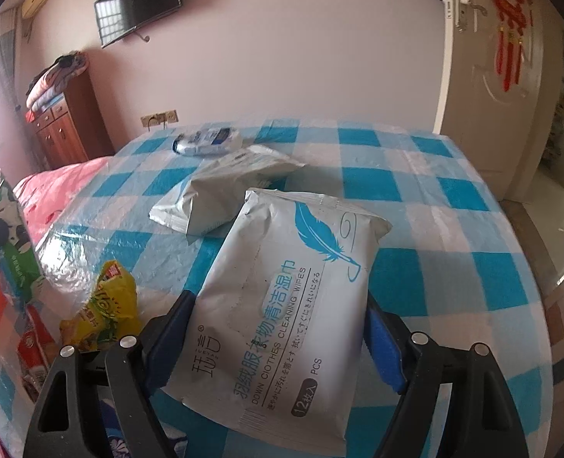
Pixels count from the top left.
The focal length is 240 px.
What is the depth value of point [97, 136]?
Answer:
Approximately 1442 mm
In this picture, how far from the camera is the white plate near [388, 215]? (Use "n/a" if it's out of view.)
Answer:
n/a
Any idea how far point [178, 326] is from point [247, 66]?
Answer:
Approximately 1382 mm
